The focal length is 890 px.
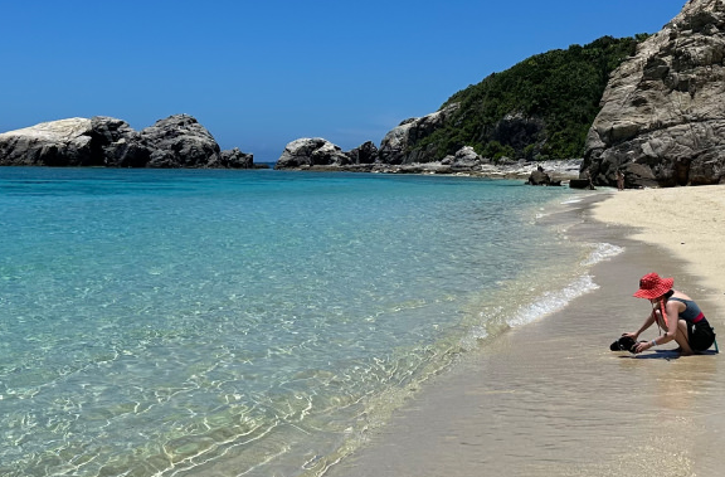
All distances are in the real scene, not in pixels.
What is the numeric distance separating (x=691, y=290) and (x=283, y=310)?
6.03 metres

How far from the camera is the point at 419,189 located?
5773 centimetres

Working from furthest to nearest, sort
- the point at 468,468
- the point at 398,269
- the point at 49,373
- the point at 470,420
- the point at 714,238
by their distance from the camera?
the point at 714,238
the point at 398,269
the point at 49,373
the point at 470,420
the point at 468,468

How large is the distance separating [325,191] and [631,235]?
32.2 m

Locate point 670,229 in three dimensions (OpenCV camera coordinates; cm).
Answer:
(812, -32, 2398)

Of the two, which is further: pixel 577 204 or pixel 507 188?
pixel 507 188

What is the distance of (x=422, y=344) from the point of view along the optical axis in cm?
1007

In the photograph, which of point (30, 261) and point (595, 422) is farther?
point (30, 261)

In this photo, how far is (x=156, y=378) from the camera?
8.44 meters

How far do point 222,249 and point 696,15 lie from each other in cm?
3838

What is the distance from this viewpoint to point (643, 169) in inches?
1781

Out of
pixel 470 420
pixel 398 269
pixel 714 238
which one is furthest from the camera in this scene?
pixel 714 238

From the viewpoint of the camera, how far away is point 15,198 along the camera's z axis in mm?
42384

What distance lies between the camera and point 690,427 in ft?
22.2

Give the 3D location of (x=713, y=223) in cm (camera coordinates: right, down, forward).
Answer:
(955, -50, 2475)

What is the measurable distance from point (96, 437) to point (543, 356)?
4617 millimetres

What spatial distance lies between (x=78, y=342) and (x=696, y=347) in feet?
21.2

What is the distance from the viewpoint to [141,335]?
33.7ft

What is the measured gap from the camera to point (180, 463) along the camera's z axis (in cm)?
635

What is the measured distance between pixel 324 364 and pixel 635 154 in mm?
39928

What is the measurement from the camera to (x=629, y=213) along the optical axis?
30247mm

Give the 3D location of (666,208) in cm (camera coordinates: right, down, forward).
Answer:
(1054, -116, 3137)
